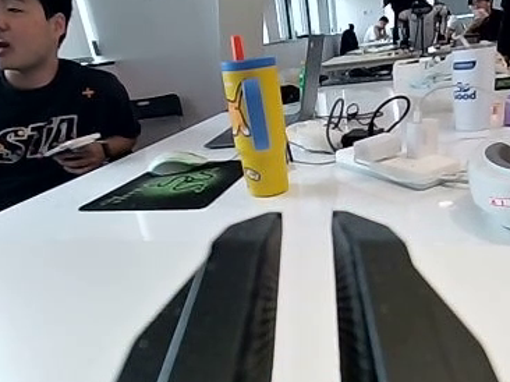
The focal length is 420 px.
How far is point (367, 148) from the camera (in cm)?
67.0
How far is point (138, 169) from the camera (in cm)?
94.9
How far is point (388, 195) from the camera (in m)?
0.606
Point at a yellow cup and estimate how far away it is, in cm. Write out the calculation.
Position in the image: (250, 80)
Endpoints: (247, 60), (267, 195)
Span in the image = √((267 − 247)² + (195 − 60)²) = 136 px
Real span ≈ 20.1 cm
Distance = focal length × real span ÷ span in the image = 420 × 20.1 ÷ 136 = 62.1 cm
